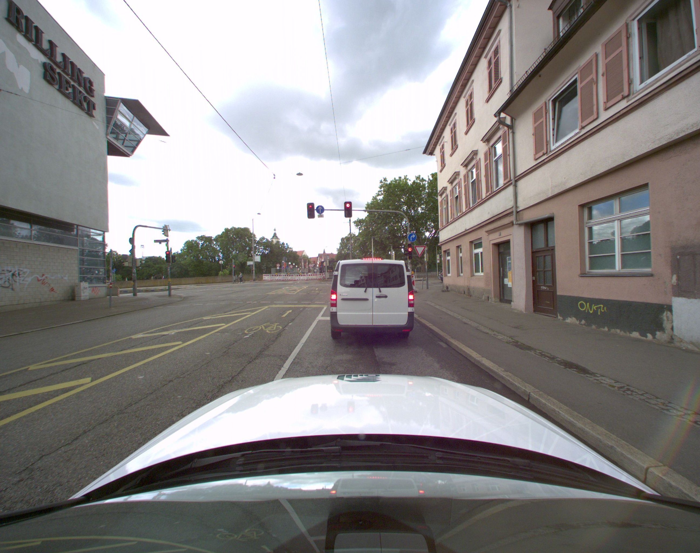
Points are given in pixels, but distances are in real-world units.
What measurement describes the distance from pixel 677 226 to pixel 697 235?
340mm

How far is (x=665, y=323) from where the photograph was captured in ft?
16.3

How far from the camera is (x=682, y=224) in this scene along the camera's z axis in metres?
4.69

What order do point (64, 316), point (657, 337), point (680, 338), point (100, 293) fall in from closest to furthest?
1. point (680, 338)
2. point (657, 337)
3. point (64, 316)
4. point (100, 293)

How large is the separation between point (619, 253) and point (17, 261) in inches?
950

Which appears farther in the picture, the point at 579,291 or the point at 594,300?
the point at 579,291

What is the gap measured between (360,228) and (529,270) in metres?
38.1

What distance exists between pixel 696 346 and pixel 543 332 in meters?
2.25

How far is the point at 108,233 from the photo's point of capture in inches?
721

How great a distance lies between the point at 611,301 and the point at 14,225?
24207mm

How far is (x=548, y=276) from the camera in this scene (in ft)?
27.6

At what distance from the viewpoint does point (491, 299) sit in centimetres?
1148

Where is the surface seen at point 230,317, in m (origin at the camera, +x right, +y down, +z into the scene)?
(-4.38, 1.47, 9.19)

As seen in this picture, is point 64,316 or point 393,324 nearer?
point 393,324

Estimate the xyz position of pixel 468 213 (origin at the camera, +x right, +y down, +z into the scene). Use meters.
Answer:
(6.03, -3.20, 13.89)

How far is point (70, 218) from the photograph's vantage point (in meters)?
15.1

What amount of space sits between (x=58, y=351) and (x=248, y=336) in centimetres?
375

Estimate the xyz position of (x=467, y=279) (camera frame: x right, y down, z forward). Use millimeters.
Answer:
(6197, 252, 14409)

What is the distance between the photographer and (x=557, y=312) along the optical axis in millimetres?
7716

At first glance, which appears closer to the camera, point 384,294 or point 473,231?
point 384,294

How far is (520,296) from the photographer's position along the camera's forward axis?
9.29 meters

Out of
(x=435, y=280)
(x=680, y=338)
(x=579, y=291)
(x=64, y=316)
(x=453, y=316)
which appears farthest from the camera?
(x=435, y=280)

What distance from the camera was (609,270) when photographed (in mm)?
6218
